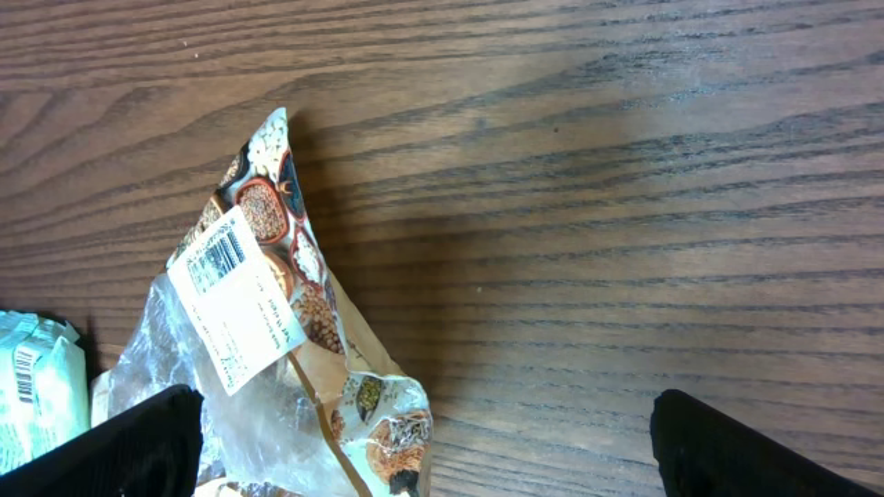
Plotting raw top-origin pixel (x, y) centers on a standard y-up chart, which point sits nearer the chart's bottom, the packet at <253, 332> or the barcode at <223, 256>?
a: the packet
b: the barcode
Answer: b: the barcode
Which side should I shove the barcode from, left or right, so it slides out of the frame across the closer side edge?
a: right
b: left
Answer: a: right
